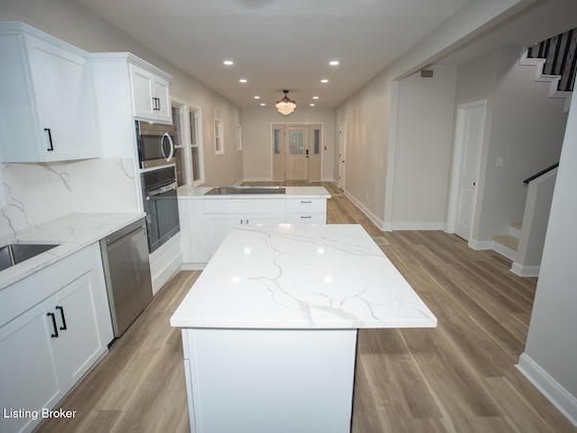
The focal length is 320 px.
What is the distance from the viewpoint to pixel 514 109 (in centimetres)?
411

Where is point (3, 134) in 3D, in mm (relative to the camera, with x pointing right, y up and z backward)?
(-1792, 516, -1995)

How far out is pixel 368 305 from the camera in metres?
1.24

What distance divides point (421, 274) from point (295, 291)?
9.14 ft

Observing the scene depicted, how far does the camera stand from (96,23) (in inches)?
112

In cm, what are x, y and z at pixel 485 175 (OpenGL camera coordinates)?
(265, 55, -430)

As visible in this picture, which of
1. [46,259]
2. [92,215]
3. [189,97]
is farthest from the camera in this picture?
[189,97]

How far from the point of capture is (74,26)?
2576mm

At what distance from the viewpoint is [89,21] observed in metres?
2.76

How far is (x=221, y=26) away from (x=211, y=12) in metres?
0.36

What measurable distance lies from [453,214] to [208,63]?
4488 mm

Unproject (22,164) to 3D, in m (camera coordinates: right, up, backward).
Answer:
(-1.85, 0.36, -2.21)

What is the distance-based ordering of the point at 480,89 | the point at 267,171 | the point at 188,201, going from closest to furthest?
1. the point at 188,201
2. the point at 480,89
3. the point at 267,171

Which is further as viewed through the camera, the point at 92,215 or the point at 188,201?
the point at 188,201

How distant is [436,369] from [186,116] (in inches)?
187

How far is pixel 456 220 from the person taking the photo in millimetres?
5178

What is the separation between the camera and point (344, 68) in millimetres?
5032

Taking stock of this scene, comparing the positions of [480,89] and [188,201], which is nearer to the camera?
[188,201]

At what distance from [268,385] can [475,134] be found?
15.7 feet

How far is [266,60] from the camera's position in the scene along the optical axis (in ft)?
14.9

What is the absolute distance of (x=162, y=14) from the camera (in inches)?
112

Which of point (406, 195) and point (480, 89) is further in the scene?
point (406, 195)

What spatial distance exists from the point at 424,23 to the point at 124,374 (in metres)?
3.96
